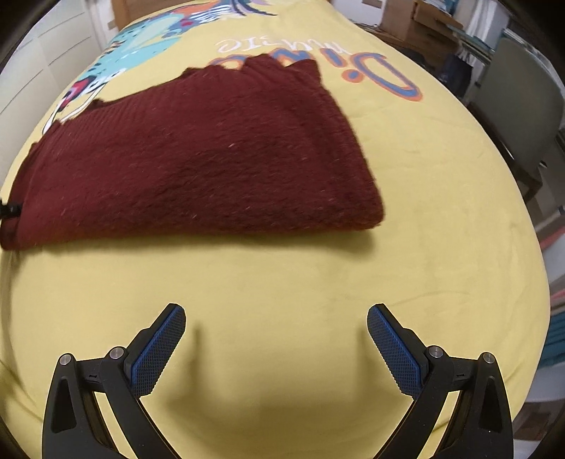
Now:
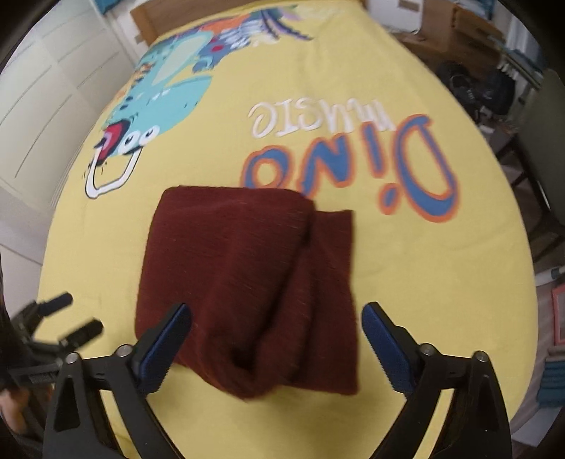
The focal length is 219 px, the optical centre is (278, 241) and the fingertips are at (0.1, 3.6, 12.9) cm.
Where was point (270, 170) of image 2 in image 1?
[233, 63]
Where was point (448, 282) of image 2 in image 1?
[435, 140]
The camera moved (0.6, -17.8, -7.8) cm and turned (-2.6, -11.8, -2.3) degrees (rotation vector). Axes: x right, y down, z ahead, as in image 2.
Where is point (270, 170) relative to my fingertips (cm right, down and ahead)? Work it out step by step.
Match in image 1: (233, 63)
Lens distortion: too large to triangulate
Depth ≈ 32.1 cm
Right of the camera ≈ -1.2 cm
Down from the camera ≈ -10.9 cm
From the fingertips = (right, down, depth) - fingertips = (-1.2, -10.9, 32.1) - (0.1, 3.6, 12.9) = (-1.3, -14.5, 19.2) cm
Between the fingers? no
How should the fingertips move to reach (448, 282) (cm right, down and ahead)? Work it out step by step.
Match in image 1: (435, 140)
Lens distortion: too large to triangulate
Depth ≈ 22.2 cm
Right of the camera ≈ 22.7 cm
Down from the camera ≈ 5.4 cm
From the fingertips = (right, down, depth) - fingertips = (22.7, 5.4, 22.2) - (0.1, 3.6, 12.9) = (22.6, 1.8, 9.3) cm
Between the fingers? no
